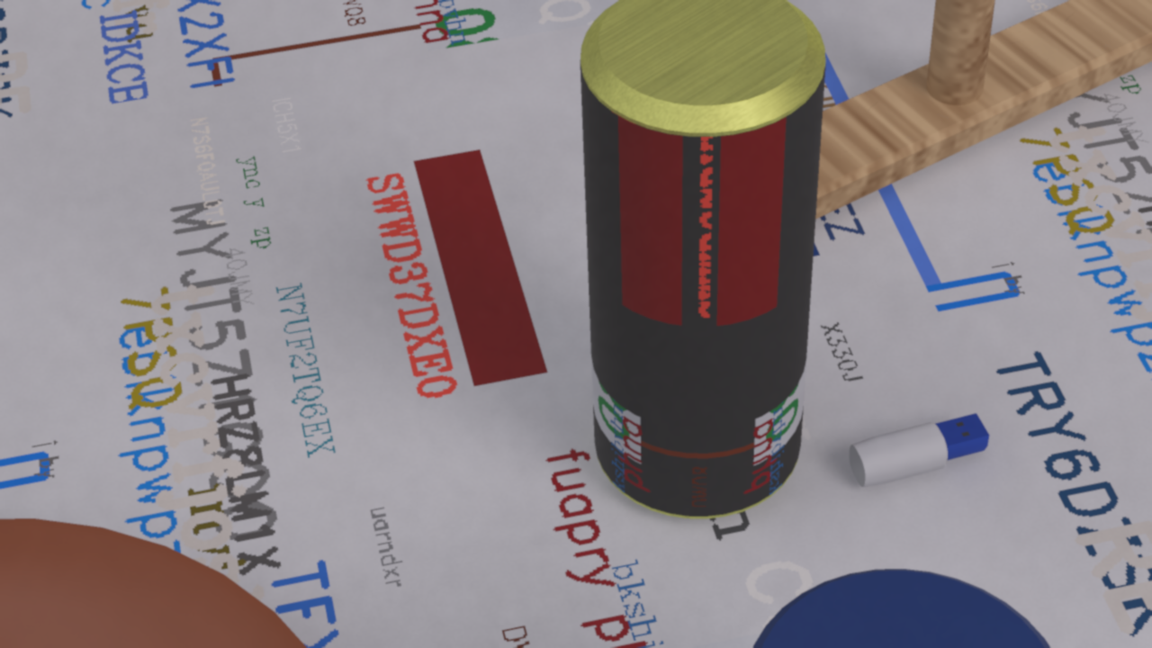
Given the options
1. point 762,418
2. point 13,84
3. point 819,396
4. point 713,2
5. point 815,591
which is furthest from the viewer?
point 13,84

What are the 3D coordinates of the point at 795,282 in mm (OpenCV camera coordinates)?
(50, -10, 493)

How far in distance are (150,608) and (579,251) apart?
0.170m

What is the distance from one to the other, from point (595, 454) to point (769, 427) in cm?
5.7

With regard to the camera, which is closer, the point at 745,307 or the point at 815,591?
the point at 815,591

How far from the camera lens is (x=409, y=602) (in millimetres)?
527

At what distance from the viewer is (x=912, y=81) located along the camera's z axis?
64.2cm

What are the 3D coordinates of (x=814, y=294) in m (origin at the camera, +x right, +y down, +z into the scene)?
(0.066, -0.008, 0.598)

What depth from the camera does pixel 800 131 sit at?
46.0 cm

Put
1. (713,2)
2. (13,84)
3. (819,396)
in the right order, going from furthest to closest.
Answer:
(13,84), (819,396), (713,2)

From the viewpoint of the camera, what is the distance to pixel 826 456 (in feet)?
1.824

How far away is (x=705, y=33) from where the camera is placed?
465 millimetres

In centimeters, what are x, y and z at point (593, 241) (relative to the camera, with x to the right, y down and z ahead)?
(0.4, -1.9, 49.4)

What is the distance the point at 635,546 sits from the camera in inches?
21.16

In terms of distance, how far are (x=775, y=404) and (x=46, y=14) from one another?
30.9 cm

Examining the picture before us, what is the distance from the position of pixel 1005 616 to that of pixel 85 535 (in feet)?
0.754

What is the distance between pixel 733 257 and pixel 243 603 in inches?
5.52

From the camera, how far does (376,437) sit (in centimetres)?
56.6

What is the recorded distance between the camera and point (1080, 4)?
66.6cm

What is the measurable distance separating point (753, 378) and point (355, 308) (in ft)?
0.461

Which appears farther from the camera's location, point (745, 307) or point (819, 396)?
point (819, 396)

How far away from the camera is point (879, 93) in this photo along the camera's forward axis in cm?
63.9
